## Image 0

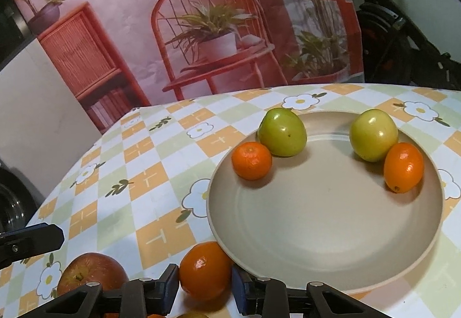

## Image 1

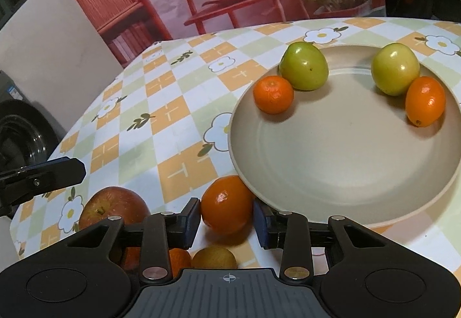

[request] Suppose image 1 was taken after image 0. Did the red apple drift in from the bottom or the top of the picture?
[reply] the bottom
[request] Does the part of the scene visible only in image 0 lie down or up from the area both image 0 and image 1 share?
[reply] up
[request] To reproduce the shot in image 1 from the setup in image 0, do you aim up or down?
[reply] down
